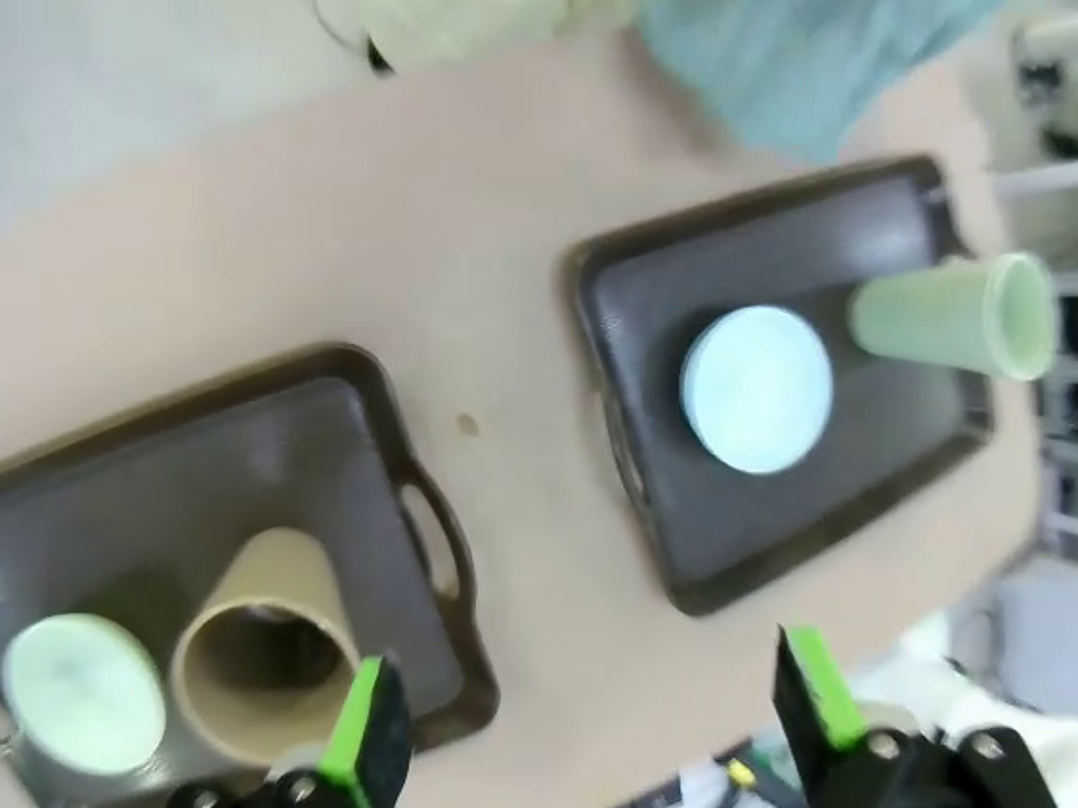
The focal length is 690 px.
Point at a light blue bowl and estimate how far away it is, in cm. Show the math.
Position in the image: (755, 373)
Opposite edges: (756, 306), (756, 472)
Span in the image = 472 − 306 = 166 px
Physical span ≈ 11.5 cm
Distance = focal length × physical span ÷ span in the image = 690 × 11.5 ÷ 166 = 47.8 cm
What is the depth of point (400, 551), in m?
0.458
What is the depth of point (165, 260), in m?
0.376
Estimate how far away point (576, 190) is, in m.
0.480
